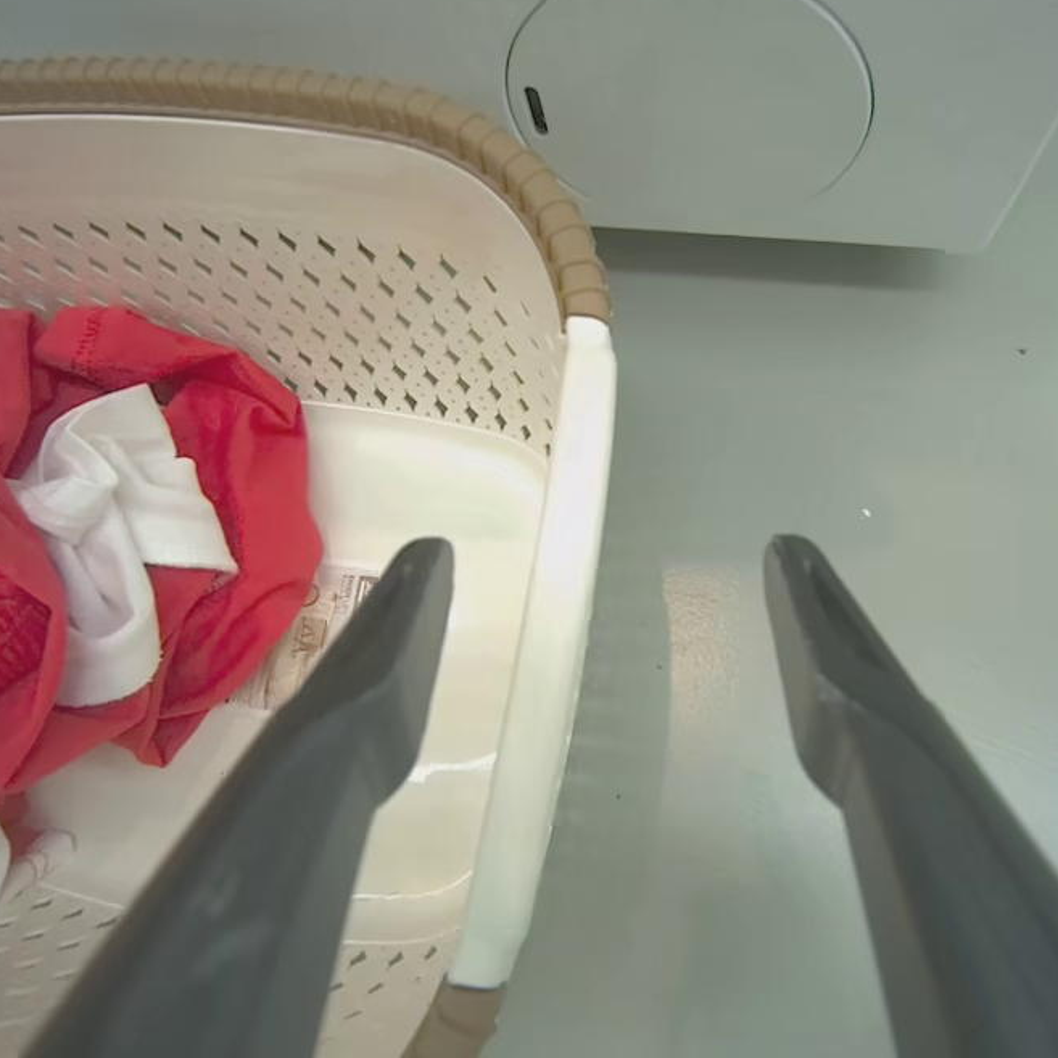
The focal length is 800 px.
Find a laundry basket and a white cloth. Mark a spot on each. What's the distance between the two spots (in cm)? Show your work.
Laundry basket: at (295, 210), depth ~ 22.9 cm
White cloth: at (110, 496), depth ~ 22.9 cm
Difference in the image plane ~ 9.9 cm
Depth difference = 22.9 - 22.9 = 0.0 cm
Total distance = sqrt(difference in the image plane**2 + depth difference**2) = sqrt(9.9**2 + 0.0**2) = 9.9 cm
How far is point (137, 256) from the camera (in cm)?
25.2
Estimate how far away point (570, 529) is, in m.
0.133
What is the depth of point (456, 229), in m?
0.216
